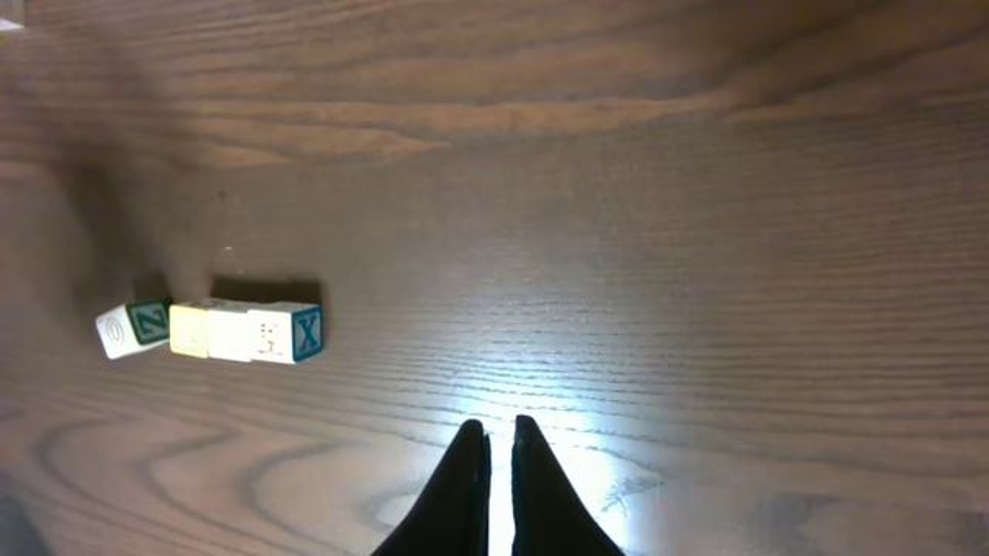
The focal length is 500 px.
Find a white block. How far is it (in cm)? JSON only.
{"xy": [286, 323], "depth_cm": 28.5}
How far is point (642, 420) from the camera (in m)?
0.262
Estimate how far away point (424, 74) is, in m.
0.277
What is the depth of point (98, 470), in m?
0.390
